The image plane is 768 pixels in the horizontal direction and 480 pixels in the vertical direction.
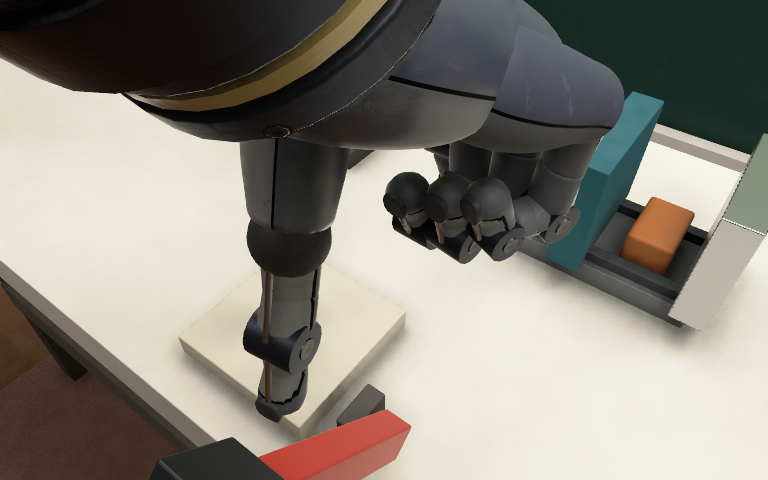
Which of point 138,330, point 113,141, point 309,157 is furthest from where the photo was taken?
point 113,141

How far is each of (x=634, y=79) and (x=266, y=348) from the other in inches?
94.25

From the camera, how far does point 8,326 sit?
166.5 cm

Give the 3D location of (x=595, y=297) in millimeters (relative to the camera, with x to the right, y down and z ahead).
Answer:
(260, 71, 715)

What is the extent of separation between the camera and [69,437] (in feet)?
4.629

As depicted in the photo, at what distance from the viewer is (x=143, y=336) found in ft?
2.199

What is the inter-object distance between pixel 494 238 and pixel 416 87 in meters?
0.083

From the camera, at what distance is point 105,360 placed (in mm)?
703

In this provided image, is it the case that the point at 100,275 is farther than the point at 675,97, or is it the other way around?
the point at 675,97

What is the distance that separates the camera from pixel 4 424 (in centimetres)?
143.4

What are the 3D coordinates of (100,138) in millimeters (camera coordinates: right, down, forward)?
(-464, -166, 950)

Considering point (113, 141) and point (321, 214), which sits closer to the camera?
point (321, 214)

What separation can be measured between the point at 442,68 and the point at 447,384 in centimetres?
57.5

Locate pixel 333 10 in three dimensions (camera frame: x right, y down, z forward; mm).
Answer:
(-5, -25, 62)

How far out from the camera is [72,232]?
79.2cm

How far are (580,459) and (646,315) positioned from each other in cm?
21.6

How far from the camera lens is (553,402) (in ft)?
2.010

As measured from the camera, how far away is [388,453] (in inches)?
19.60

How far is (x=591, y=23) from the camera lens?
221.9 cm

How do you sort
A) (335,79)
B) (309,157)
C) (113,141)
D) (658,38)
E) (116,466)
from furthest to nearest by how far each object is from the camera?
1. (658,38)
2. (116,466)
3. (113,141)
4. (309,157)
5. (335,79)

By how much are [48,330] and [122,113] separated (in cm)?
51.6

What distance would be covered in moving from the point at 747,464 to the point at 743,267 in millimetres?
192

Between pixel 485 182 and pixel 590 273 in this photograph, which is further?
pixel 590 273
